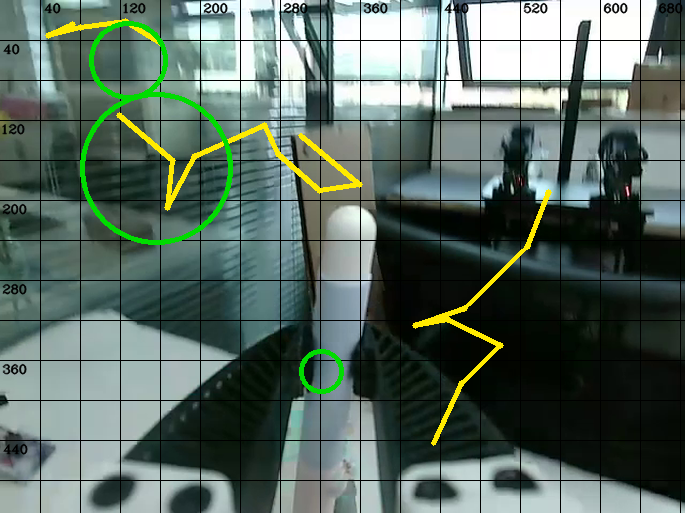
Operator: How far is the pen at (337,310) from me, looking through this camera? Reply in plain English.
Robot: I'd estimate 12.5 cm.
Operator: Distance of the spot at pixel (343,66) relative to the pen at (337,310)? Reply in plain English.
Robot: 123.8 cm or so.
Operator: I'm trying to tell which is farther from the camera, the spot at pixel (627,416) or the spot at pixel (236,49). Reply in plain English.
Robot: The spot at pixel (236,49) lies farther out.
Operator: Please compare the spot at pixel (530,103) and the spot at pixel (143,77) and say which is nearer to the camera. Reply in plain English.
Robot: The spot at pixel (143,77) sits closer.
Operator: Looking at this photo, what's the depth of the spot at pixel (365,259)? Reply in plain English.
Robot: Close to 12.2 cm.
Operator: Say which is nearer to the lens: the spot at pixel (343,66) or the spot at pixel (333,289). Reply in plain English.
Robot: It's the spot at pixel (333,289).
